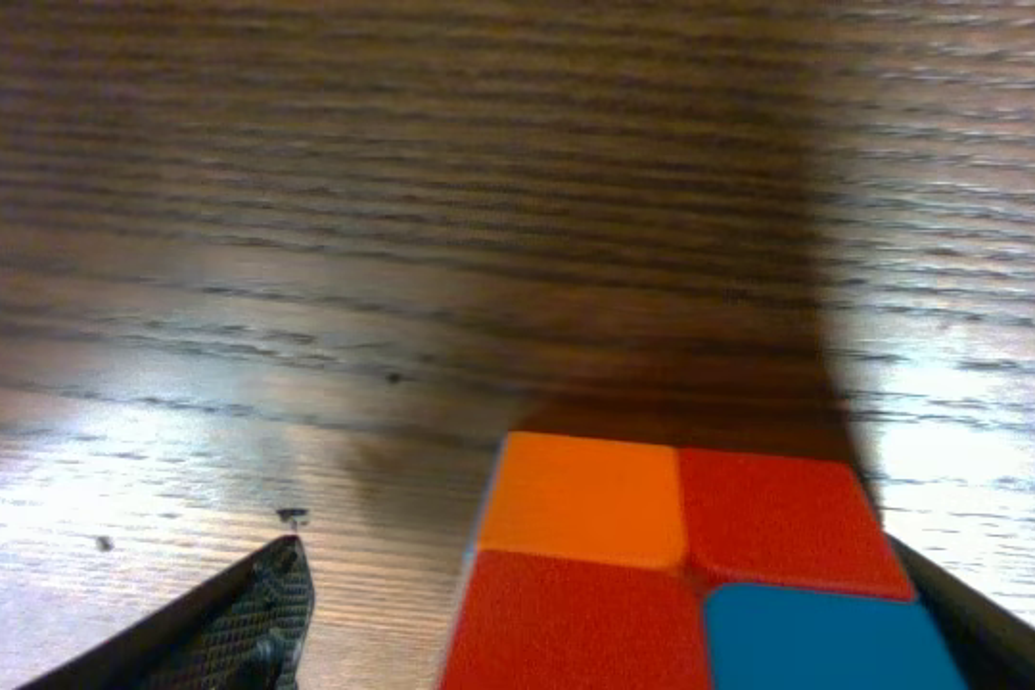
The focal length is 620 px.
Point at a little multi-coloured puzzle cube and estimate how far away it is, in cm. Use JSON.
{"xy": [687, 568], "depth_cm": 6.9}
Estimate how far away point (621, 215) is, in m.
0.078
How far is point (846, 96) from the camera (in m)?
0.070
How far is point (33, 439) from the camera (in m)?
0.102
